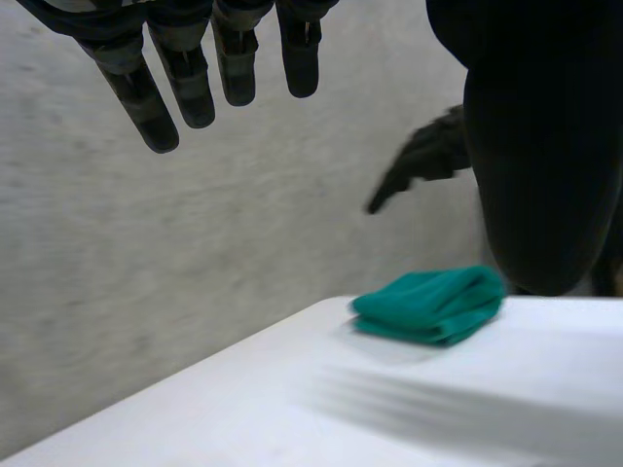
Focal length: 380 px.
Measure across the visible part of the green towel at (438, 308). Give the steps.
Physical size: about 21.6 cm
Edges: (357, 316), (501, 302)
Size in the image = sqrt((501 - 357)^2 + (316 - 302)^2) = 145 px
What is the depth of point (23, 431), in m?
0.510
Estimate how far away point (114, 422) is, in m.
0.517
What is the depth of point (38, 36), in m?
0.563
